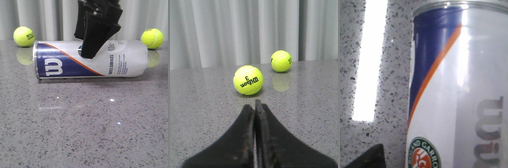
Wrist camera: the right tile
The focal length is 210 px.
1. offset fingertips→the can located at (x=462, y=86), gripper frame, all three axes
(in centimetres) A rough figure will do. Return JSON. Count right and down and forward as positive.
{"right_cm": 0, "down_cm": -4, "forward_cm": -1}
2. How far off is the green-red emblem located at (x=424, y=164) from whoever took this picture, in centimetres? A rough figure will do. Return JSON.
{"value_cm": 10}
